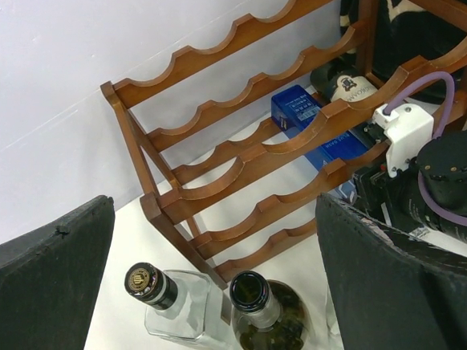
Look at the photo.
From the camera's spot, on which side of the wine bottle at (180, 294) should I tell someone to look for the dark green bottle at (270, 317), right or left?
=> right
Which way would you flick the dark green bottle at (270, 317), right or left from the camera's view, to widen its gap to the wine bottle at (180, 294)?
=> right
